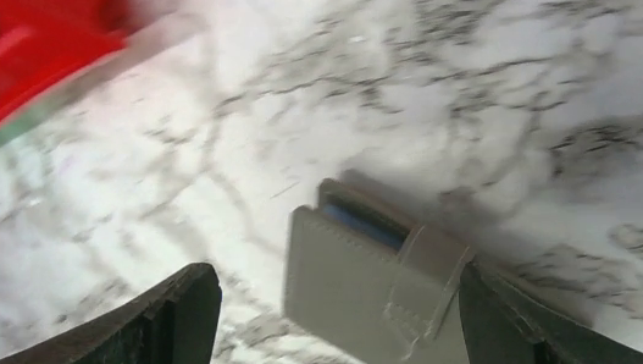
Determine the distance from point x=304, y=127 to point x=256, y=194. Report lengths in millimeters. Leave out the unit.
45
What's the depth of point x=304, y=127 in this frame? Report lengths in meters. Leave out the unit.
0.200
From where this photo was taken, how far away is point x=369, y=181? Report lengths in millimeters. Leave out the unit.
196
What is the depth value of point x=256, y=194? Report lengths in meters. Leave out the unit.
0.230
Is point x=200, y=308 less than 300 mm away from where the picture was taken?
Yes.
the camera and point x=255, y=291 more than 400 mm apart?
No.
